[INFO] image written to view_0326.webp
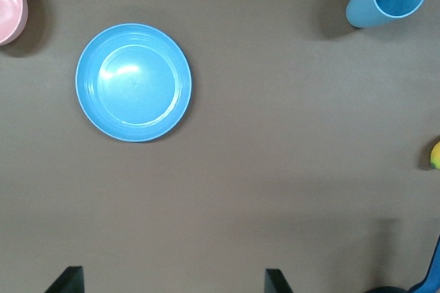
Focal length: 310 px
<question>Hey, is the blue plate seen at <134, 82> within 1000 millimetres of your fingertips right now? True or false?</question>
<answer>true</answer>
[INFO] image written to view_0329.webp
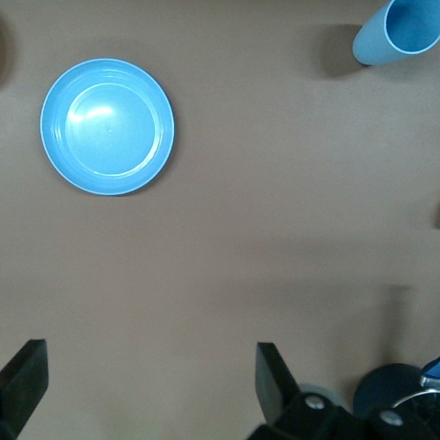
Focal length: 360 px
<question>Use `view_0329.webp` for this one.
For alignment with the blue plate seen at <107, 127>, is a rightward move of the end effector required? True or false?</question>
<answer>false</answer>
